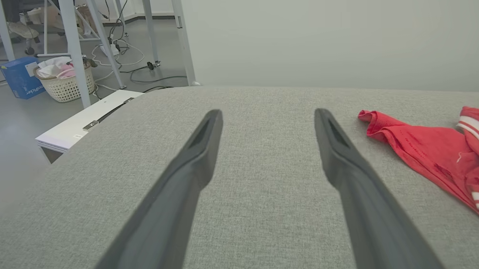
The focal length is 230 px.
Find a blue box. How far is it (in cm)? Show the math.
Pixel: (17, 69)
Edges: (17, 59), (29, 97)
Apparent span = sqrt((29 - 17)^2 + (97 - 59)^2) = 40 px
Physical span: about 21.6 cm
Distance = focal length * physical span / apparent span = 230 * 21.6 / 40 = 124.2 cm
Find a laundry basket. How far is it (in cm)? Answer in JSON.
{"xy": [61, 87], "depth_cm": 115.5}
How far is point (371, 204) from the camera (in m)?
0.06
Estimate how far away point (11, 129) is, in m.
1.04
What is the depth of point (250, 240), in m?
0.21
